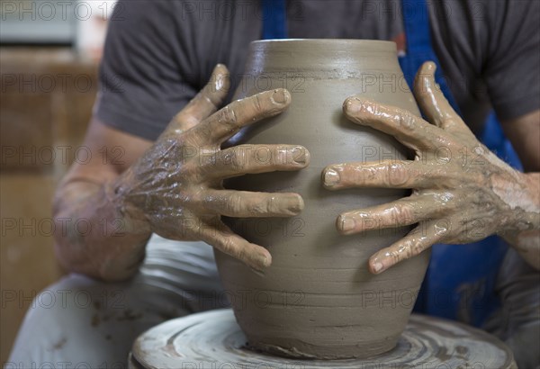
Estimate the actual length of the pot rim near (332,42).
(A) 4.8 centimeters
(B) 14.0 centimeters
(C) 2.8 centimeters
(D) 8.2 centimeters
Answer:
(B) 14.0 centimeters
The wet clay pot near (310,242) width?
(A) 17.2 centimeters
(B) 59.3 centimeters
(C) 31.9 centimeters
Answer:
(A) 17.2 centimeters
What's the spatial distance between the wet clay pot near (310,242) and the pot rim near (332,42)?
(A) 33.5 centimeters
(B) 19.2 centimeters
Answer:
(B) 19.2 centimeters
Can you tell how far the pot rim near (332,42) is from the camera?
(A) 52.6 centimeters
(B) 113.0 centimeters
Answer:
(B) 113.0 centimeters
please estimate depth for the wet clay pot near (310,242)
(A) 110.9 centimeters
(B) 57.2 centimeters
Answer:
(A) 110.9 centimeters
